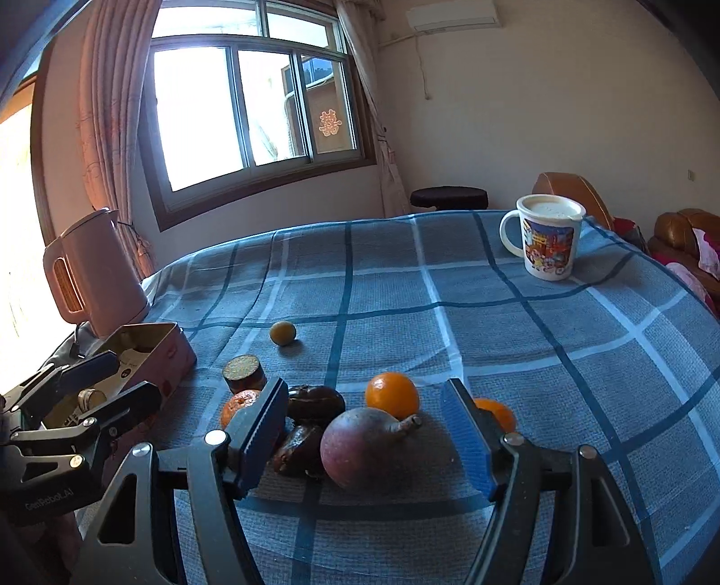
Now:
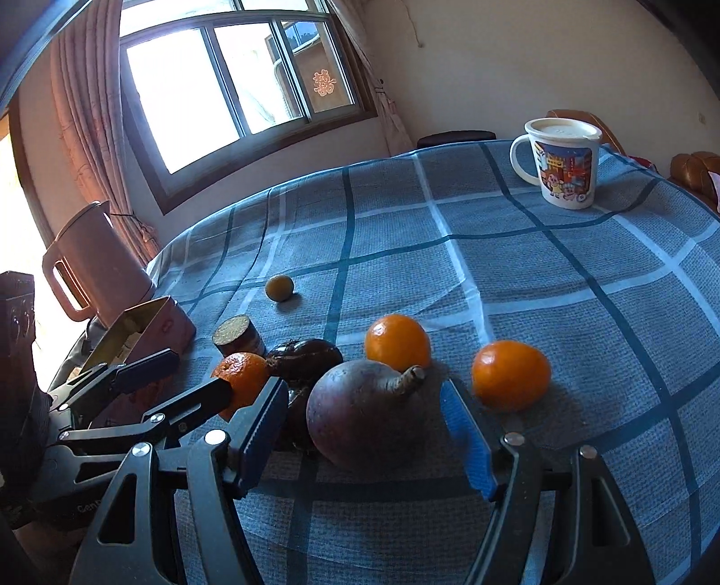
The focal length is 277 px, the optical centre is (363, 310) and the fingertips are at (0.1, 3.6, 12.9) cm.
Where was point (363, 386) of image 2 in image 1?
[374, 428]
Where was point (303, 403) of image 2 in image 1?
[316, 438]
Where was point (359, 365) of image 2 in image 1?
[368, 412]
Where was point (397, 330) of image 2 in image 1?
[394, 385]
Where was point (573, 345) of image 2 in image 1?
[537, 403]
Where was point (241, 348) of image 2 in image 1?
[251, 386]
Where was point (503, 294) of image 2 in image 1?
[482, 358]
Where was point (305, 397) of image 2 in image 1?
[318, 433]
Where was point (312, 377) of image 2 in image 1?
[322, 417]
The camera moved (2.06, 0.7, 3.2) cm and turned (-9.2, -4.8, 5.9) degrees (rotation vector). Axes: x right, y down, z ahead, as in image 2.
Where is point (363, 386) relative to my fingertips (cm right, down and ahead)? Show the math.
Same point in image 1: (374, 428)
Lens distortion: small
Corrected for the turn = (374, 428) rotated by (9.2, 4.8, -5.9) degrees = (406, 376)
Disparity in x = 406 - 363 = 43 px
Pixels from centre = 406 - 363 = 43 px
Depth = (focal length · move right - pixels from centre · move ahead) / disparity = (277 · 2.06 - 43 · 3.2) / 43 = (570.62 - 137.6) / 43 = 433.02 / 43 = 10.1 cm
Right of the camera = (x - centre x) · depth / focal length = (363 - 363) · 10.1 / 277 = 0.0 cm
Down from the camera = (y - centre y) · depth / focal length = (386 - 310) · 10.1 / 277 = 2.8 cm
Offset = (right, down, depth) - fingertips = (0.0, 2.8, 10.1) - (0.1, 3.6, 12.9) = (-0.1, -0.8, -2.8) cm
Would closing now pinch that exact spot? maybe
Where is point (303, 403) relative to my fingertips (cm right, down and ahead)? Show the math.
Same point in image 1: (316, 438)
Lens distortion: small
Corrected for the turn = (316, 438) rotated by (9.2, 4.8, -5.9) degrees = (352, 389)
Disparity in x = 352 - 303 = 49 px
Pixels from centre = 352 - 363 = -11 px
Depth = (focal length · move right - pixels from centre · move ahead) / disparity = (277 · 2.06 - (-11) · 3.2) / 49 = (570.62 - (-35.2)) / 49 = 605.82 / 49 = 12.4 cm
Right of the camera ≈ -2.8 cm
Down from the camera ≈ 4.4 cm
Offset = (right, down, depth) - fingertips = (-2.8, 4.4, 12.4) - (0.1, 3.6, 12.9) = (-2.9, 0.8, -0.5) cm
Would closing now pinch that exact spot? maybe
